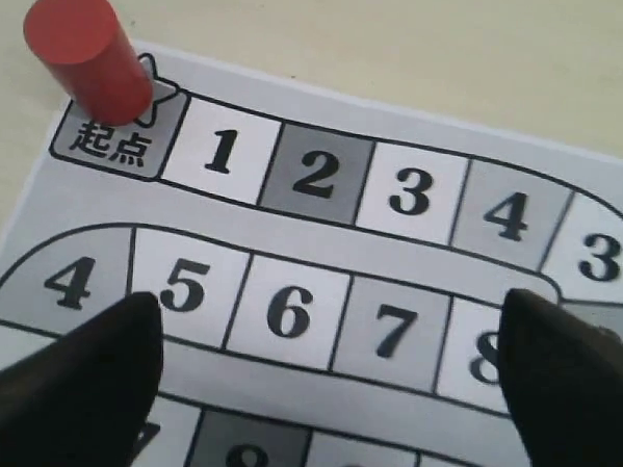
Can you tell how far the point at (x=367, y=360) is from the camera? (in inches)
8.8 in
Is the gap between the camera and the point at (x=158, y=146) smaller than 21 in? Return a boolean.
true
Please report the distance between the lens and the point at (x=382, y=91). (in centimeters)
25.1 cm
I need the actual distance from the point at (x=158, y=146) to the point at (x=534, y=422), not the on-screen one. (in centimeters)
19.4 cm
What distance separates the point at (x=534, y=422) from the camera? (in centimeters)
10.4 cm
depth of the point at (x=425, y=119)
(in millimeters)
249 mm
